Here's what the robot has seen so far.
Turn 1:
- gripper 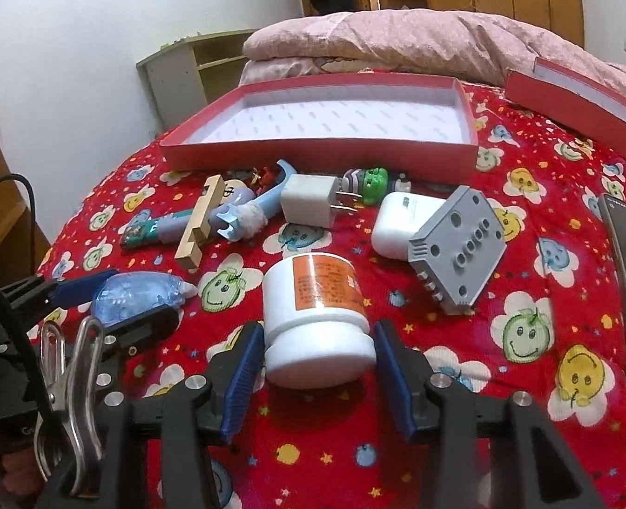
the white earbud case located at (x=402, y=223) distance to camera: 0.14 meters.
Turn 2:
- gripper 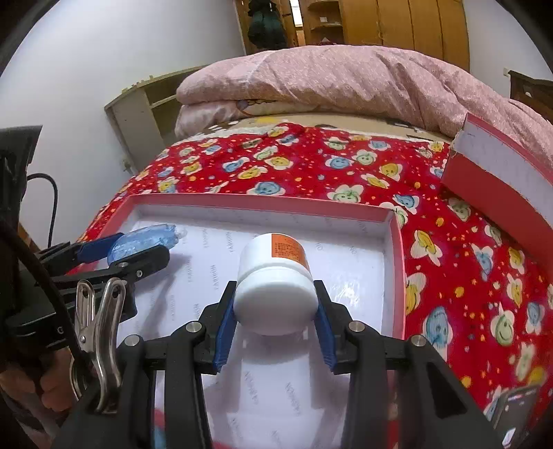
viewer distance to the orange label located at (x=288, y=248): 0.11 meters.
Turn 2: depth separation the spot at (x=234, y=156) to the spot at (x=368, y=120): 0.11 meters.
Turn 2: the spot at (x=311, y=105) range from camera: 0.48 meters.
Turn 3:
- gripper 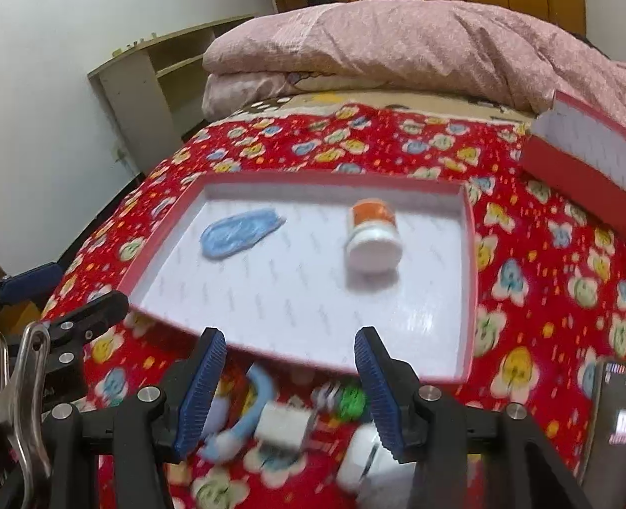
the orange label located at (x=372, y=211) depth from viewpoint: 0.23 meters.
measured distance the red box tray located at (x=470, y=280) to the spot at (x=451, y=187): 0.09 meters.
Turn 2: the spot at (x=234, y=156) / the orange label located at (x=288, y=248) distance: 0.26 meters.
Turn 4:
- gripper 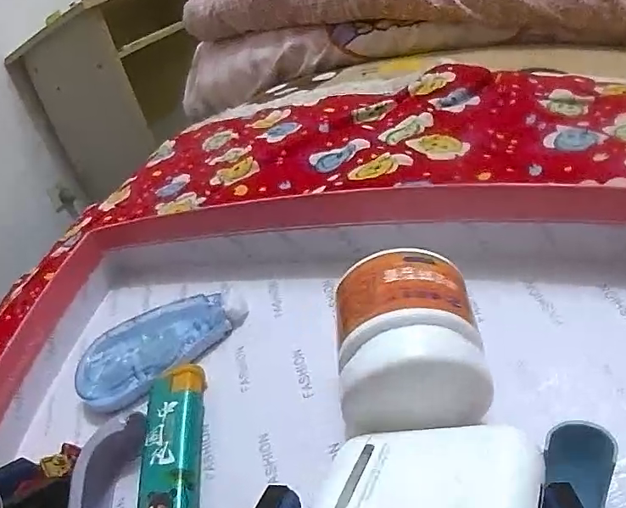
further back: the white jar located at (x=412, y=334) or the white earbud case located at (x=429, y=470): The white jar.
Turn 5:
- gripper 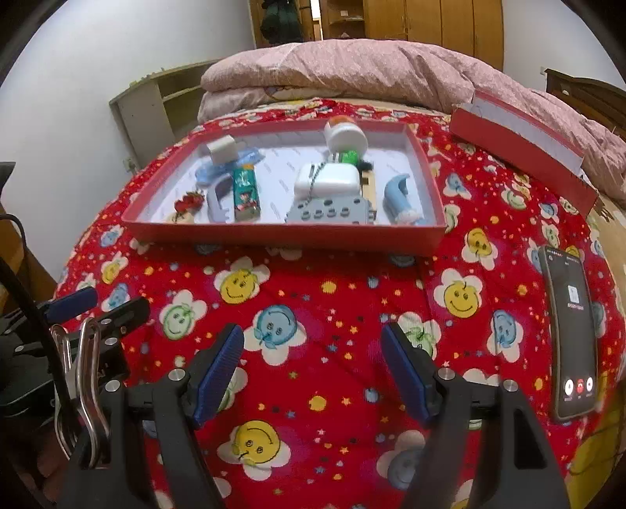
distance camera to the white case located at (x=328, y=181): 0.19 meters.
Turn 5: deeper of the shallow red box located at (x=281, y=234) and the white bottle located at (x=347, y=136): The white bottle.
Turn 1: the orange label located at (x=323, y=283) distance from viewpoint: 0.10 meters.
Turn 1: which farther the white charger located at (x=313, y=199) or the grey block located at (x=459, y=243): The white charger.
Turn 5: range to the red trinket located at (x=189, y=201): 0.20 meters.
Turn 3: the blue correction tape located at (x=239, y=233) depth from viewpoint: 0.28 meters.
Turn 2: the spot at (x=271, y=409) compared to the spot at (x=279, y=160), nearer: The spot at (x=271, y=409).
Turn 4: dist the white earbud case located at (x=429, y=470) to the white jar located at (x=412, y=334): 0.03 meters.
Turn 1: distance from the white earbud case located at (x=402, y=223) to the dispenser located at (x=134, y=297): 0.16 meters.
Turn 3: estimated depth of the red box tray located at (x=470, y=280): 0.20 meters.
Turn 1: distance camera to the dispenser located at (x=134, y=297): 0.15 meters.
